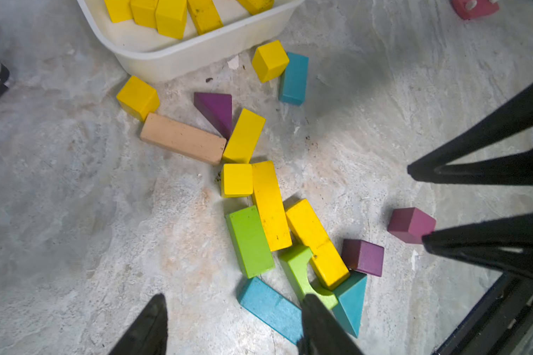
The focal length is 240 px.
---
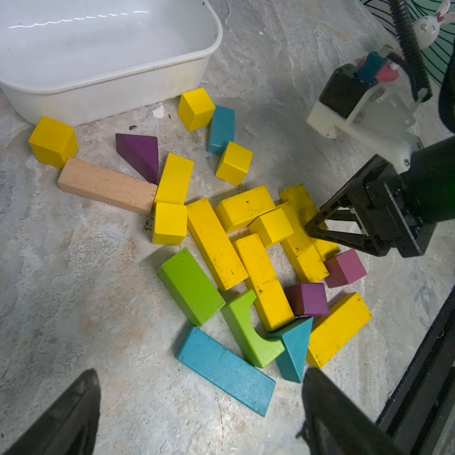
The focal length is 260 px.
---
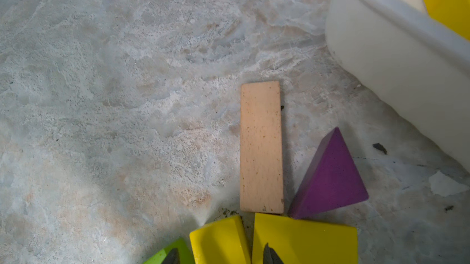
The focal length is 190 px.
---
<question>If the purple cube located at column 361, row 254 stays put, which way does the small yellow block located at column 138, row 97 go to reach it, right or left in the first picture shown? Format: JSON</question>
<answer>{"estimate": "right"}</answer>
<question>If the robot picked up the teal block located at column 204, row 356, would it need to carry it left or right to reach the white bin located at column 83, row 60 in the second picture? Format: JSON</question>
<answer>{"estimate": "left"}</answer>
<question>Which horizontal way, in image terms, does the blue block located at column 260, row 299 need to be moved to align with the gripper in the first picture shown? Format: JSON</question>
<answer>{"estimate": "left"}</answer>
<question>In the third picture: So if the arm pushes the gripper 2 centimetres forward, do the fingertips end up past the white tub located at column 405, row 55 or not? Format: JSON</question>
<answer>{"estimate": false}</answer>
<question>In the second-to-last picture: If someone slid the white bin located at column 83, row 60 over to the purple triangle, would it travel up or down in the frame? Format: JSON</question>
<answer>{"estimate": "down"}</answer>
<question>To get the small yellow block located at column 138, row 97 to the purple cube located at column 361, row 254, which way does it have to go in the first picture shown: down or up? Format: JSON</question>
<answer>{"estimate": "down"}</answer>
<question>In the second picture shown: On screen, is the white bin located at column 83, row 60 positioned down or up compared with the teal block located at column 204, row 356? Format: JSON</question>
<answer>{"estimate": "up"}</answer>
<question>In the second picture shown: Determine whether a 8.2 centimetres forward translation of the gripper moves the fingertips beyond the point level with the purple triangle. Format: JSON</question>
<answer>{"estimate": false}</answer>
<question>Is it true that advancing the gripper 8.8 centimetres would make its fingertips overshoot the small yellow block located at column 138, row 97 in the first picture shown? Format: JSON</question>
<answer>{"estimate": false}</answer>
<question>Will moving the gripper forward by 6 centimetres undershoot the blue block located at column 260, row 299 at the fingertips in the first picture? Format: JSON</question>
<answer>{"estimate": true}</answer>
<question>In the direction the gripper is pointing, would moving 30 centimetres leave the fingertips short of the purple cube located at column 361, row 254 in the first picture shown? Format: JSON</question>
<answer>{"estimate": false}</answer>
